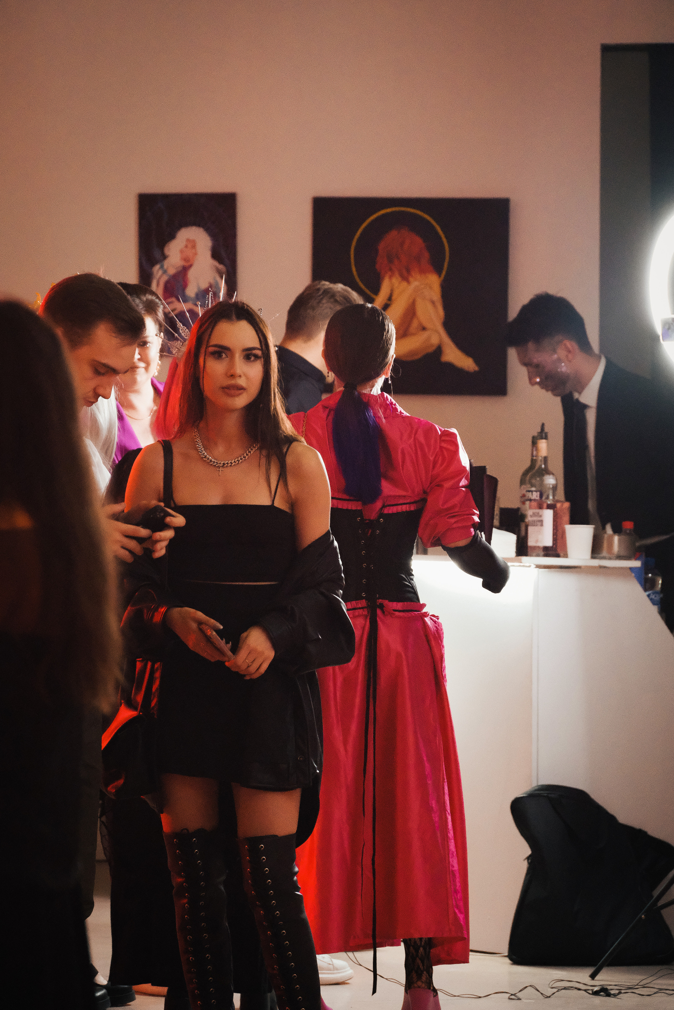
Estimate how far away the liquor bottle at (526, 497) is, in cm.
1515.0
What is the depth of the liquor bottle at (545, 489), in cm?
1510.0
